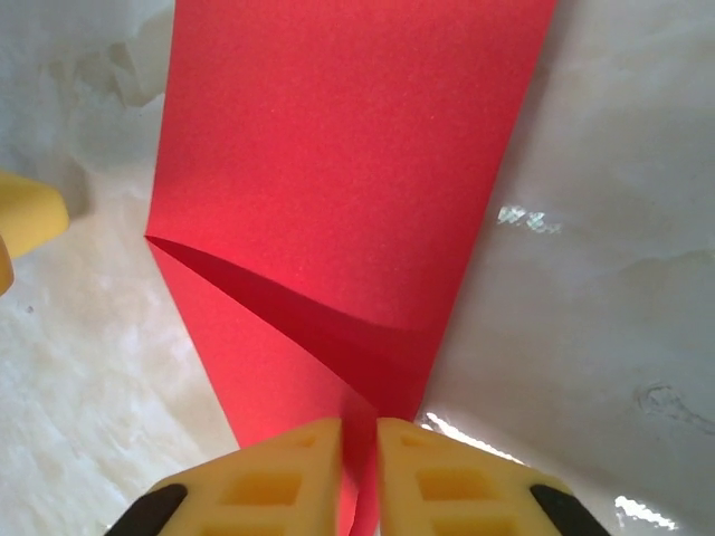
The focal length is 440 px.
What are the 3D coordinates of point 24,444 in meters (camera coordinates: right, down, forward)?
(-0.159, 0.082, 0.207)

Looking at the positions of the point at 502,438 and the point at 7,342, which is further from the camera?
the point at 7,342

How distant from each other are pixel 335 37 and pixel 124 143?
0.085m

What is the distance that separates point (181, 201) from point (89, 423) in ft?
0.359

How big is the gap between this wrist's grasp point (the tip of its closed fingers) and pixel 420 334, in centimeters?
2.7

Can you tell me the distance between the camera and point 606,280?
8.5 centimetres

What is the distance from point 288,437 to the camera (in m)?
0.080

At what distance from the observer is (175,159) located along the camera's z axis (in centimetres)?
13.4

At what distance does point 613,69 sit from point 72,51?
16.8cm

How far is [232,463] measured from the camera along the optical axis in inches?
2.75

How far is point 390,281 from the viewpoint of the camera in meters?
0.104

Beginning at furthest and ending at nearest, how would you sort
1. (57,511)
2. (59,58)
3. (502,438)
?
(57,511) > (59,58) > (502,438)

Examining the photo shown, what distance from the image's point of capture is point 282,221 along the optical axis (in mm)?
117

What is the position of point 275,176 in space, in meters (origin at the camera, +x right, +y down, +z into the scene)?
(-0.022, -0.025, 0.116)

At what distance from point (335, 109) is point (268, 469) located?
7.9cm

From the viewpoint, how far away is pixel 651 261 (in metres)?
0.081

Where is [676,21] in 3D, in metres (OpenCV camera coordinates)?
(0.055, -0.043, 0.075)

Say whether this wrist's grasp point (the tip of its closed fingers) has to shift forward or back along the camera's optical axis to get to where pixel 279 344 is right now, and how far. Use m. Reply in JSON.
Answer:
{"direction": "forward", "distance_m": 0.027}

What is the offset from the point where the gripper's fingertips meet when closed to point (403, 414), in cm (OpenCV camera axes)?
(1.0, -0.1, 1.2)

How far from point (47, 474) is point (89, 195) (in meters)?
0.137

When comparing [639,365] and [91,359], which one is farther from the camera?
[91,359]

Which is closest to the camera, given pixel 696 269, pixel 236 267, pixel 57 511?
pixel 696 269

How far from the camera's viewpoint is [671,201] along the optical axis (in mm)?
78

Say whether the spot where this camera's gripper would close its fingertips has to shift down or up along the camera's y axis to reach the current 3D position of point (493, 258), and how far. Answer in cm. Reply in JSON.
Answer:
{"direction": "up", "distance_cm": 3.8}

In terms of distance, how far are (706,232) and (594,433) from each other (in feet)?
0.145

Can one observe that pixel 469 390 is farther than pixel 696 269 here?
Yes

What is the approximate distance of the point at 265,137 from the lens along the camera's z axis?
0.116 m
